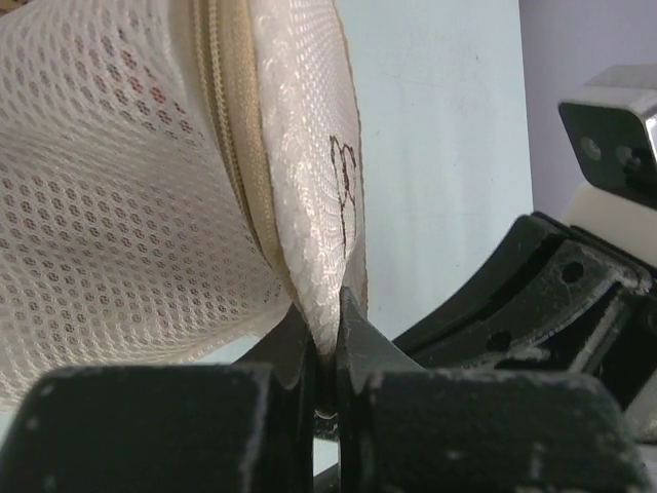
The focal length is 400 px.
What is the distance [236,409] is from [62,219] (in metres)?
0.179

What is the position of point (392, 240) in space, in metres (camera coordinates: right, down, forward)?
(0.067, -0.010, 0.445)

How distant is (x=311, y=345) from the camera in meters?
0.094

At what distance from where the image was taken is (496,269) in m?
0.165

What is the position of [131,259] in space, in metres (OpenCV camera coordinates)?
(-0.093, 0.004, 0.186)

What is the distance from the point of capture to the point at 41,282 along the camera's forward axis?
177mm

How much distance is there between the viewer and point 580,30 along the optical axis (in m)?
0.691

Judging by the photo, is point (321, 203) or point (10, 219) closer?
point (321, 203)

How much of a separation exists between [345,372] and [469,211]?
0.528 metres

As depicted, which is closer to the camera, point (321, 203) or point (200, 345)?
point (321, 203)

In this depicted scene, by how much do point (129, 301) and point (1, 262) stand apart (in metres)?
0.053

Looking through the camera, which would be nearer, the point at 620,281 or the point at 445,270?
the point at 620,281

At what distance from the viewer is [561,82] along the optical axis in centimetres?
72.1

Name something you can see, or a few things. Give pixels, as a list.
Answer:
- red bra (122, 62)

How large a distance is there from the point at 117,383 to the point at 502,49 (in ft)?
2.543

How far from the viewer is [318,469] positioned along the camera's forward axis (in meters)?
0.073

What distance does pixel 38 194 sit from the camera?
0.167 m

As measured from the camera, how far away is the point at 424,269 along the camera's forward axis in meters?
0.483
